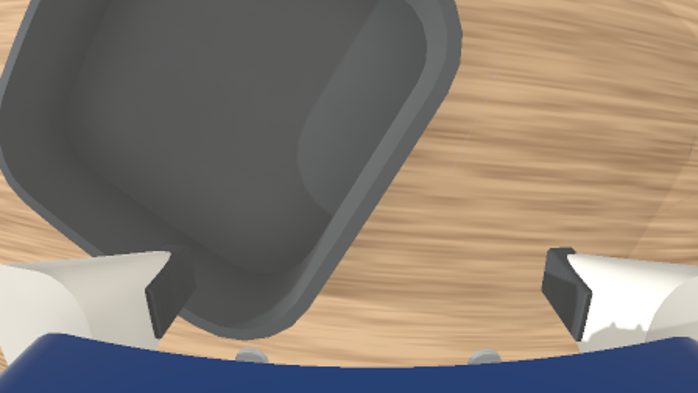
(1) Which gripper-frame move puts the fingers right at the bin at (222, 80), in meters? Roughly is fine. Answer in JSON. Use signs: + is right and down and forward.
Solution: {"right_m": -0.09, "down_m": -0.04, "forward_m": 0.15}
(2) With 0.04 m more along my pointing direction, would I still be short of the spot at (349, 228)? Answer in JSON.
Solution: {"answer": true}
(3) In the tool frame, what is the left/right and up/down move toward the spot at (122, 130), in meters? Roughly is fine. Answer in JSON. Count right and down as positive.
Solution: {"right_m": -0.16, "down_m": -0.01}
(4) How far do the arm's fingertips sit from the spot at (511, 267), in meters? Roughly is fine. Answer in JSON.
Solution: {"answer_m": 0.19}
